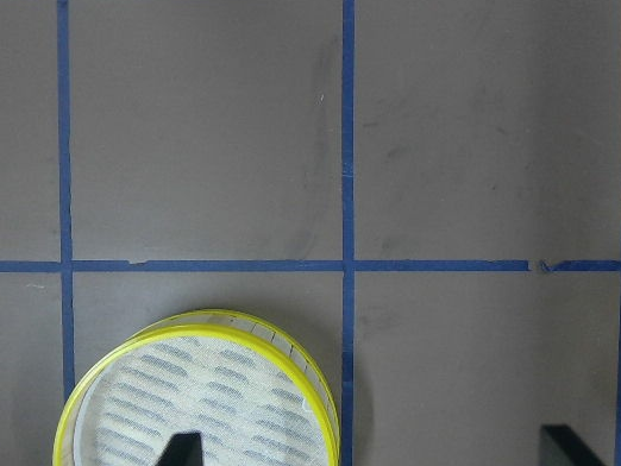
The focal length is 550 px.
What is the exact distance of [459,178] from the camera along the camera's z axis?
46.6cm

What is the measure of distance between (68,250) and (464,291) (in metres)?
0.35

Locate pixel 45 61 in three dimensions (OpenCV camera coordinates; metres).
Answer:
(-0.226, -0.147, 0.478)

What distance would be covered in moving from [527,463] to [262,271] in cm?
28.8

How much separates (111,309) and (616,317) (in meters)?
0.44

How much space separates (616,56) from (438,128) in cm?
16.1

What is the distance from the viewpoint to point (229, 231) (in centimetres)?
47.8

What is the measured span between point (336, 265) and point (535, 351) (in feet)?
0.62

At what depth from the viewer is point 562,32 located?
1.493ft

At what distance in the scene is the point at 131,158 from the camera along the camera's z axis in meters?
0.48

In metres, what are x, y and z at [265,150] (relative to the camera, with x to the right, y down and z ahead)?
(-0.038, -0.071, 0.473)

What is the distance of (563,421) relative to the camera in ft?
1.55

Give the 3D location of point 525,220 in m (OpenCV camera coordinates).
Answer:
(0.184, -0.011, 0.465)

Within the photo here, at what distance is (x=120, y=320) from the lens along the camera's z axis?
487mm

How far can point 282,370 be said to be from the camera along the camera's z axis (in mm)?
416

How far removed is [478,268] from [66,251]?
0.36 meters

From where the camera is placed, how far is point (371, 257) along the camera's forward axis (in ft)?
1.55

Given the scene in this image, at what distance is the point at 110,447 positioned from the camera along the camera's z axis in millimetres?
466
